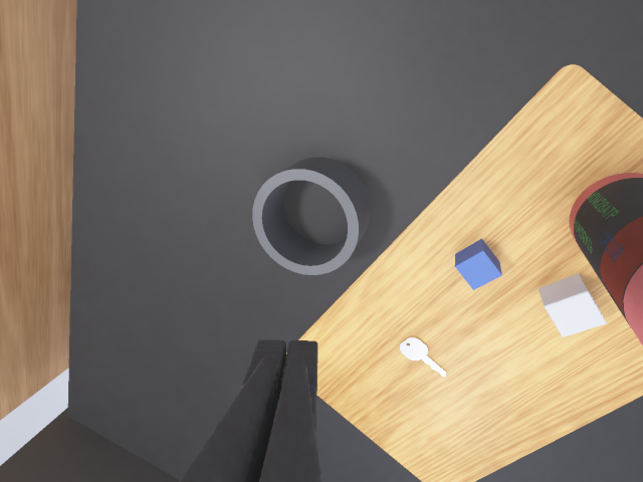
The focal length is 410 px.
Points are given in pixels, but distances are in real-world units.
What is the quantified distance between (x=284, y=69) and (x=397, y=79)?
0.312 ft

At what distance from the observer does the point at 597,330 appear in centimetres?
34.3

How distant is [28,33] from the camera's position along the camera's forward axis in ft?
1.415

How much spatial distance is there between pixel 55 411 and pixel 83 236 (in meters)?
2.252

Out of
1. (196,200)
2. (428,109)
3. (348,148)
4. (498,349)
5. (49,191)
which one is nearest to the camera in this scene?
(428,109)

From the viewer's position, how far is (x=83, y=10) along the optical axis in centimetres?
37.7

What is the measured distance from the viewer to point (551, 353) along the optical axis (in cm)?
36.3

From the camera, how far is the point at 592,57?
27.5cm

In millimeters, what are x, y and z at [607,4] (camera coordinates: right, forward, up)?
(185, 262, 153)

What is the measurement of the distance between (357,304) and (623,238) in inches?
9.18

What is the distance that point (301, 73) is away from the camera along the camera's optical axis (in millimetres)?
338

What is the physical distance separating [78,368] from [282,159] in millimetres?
474

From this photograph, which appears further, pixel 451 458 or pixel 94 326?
pixel 94 326

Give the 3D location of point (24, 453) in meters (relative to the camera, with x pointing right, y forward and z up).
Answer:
(-0.437, 0.596, -0.313)

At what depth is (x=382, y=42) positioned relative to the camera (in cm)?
31.0

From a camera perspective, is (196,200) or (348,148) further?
(196,200)

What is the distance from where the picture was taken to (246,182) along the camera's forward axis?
393 millimetres

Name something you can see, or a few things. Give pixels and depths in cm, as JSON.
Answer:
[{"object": "key", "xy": [419, 352], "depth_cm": 40.2}, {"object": "cube", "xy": [477, 264], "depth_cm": 32.6}, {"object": "block", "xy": [571, 305], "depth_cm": 31.1}]
